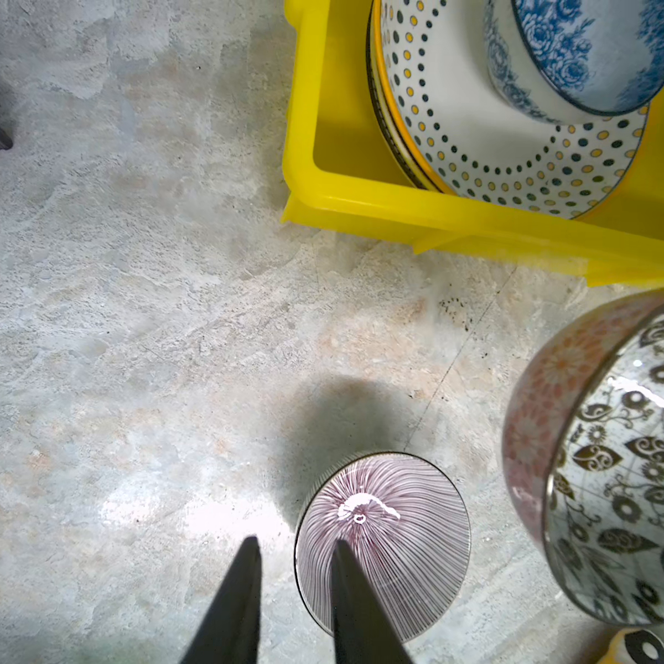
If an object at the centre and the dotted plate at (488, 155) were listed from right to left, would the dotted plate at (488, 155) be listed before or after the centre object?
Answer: Before
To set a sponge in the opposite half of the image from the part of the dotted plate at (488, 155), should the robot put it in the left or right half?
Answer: Left
